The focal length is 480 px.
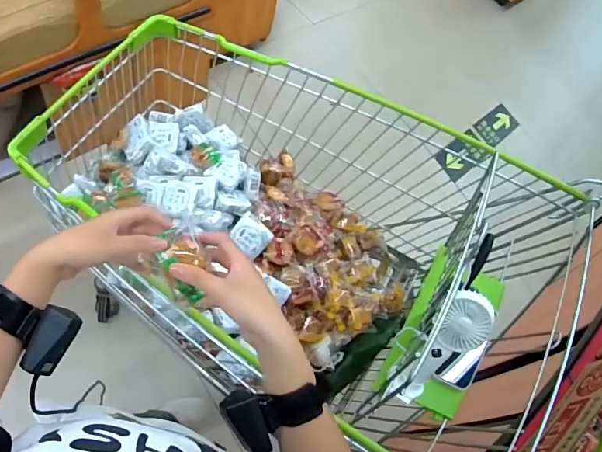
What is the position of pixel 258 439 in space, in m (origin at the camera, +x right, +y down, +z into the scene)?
(-0.026, 0.206, 0.431)

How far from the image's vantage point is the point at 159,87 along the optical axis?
5.584ft

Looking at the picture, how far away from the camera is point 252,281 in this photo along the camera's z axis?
0.441 meters

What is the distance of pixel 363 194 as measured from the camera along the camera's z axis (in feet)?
3.222

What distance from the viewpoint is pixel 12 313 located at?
0.368 metres

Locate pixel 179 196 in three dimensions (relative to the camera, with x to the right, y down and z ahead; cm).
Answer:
(-21.0, -5.1, 80.3)

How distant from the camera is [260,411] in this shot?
1.410 ft

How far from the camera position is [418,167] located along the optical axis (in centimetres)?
86.0

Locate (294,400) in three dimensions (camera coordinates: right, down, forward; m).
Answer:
(0.004, 0.162, 0.428)

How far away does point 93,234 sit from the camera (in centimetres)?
40.5

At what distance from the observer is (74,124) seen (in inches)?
45.40

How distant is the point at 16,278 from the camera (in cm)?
37.8
